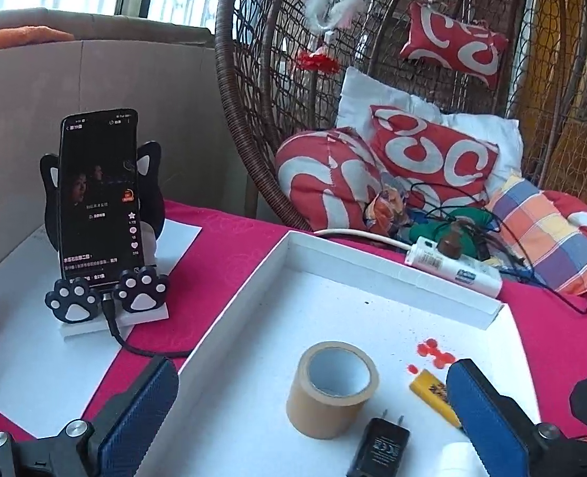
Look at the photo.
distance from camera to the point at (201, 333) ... 25.2 cm.
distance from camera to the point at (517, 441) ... 5.4 cm.
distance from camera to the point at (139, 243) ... 24.2 cm.
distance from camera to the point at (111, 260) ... 22.8 cm.
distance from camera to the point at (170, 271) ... 30.9 cm.
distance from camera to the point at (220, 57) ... 38.0 cm.
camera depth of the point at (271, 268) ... 30.5 cm.
